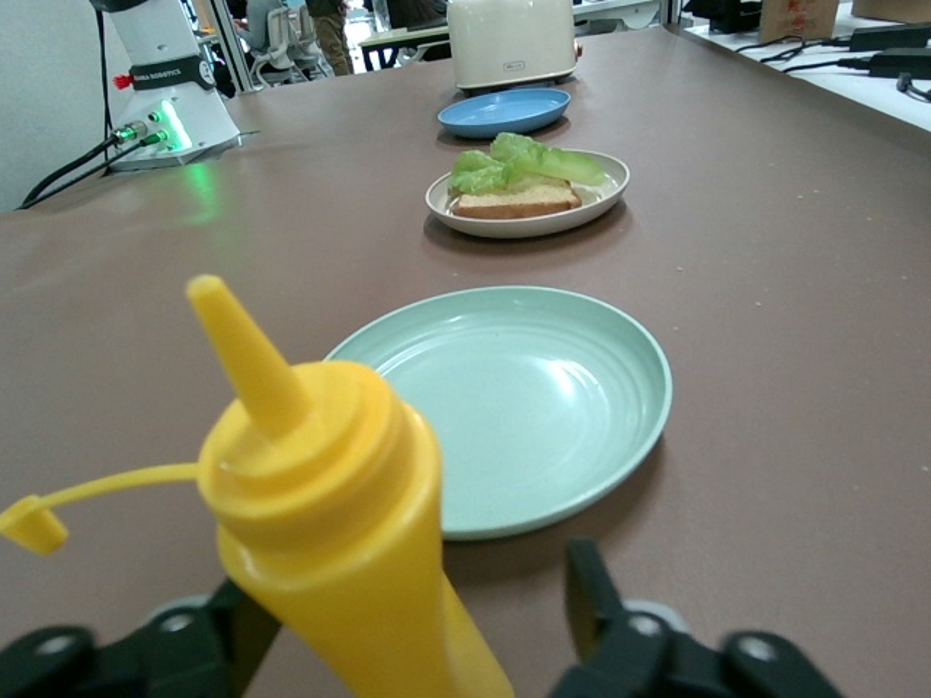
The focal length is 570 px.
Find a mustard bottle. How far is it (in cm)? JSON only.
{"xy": [314, 471], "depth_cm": 8.3}
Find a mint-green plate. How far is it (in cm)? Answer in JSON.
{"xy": [541, 386], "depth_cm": 32.2}
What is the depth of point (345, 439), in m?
0.09
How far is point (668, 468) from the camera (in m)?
0.27
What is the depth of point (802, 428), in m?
0.28
